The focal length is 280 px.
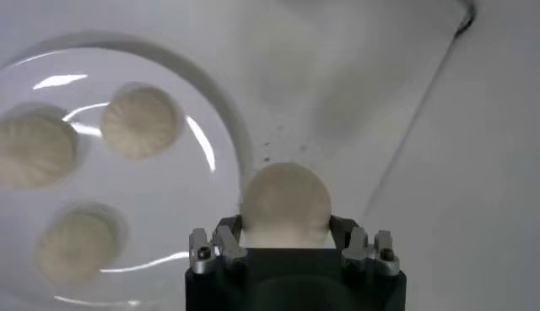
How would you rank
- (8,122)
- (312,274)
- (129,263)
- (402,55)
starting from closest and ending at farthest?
(312,274)
(8,122)
(129,263)
(402,55)

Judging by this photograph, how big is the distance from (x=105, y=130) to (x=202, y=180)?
140mm

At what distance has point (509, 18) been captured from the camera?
0.407m

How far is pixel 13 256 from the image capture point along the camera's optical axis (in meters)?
0.351

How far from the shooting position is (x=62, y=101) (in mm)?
335

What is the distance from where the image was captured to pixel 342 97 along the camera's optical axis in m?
0.445

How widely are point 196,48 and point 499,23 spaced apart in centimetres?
45.1

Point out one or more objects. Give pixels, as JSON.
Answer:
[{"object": "held baozi", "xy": [286, 201]}]

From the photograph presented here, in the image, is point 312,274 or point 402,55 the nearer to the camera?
point 312,274

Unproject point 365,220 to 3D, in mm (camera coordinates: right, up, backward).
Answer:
(159, -110, -473)

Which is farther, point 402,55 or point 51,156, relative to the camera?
point 402,55

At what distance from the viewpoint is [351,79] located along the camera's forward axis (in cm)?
44.3

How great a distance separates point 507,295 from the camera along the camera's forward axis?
0.400 meters

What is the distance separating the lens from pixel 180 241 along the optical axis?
41.2 cm

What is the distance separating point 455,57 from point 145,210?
0.529 meters

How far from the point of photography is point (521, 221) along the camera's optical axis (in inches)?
15.53

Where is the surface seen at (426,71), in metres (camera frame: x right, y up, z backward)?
(0.267, 0.148, -0.477)

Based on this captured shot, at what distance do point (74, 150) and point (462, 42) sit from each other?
0.590m
